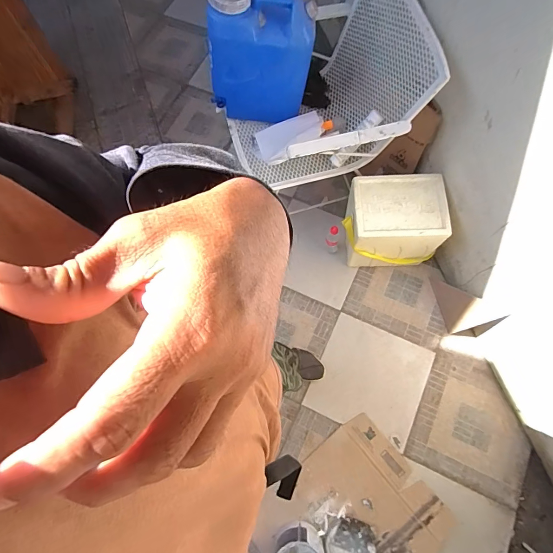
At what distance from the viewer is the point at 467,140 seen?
3.865 feet

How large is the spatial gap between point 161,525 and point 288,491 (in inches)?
16.80

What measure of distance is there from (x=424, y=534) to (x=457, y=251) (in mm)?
1045

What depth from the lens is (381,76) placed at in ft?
4.269

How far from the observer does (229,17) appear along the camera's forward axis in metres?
1.068

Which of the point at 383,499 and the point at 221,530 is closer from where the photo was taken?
the point at 221,530

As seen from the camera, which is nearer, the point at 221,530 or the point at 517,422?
the point at 221,530

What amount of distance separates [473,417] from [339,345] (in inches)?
22.53

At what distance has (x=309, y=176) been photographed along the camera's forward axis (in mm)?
1385

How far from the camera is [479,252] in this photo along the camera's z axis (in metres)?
1.267

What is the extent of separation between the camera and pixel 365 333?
4.997 feet

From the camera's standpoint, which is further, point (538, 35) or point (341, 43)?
point (341, 43)

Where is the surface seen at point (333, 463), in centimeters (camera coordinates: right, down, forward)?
(21.9, 71.3, 136.6)

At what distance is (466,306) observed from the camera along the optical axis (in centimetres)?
139.6

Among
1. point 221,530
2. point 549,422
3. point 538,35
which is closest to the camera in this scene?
point 221,530

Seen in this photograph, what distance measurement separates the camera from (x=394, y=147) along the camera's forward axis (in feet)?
4.676

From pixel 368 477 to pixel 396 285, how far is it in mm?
775

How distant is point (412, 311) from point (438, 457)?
1.860ft

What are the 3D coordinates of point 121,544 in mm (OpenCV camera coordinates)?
(-78, 135, 180)

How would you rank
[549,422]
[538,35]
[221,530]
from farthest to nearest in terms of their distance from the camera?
1. [549,422]
2. [538,35]
3. [221,530]

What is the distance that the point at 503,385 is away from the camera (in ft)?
4.583

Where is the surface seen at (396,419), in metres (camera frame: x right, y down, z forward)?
(0.470, 0.559, 1.398)

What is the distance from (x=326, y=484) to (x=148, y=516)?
134.8cm
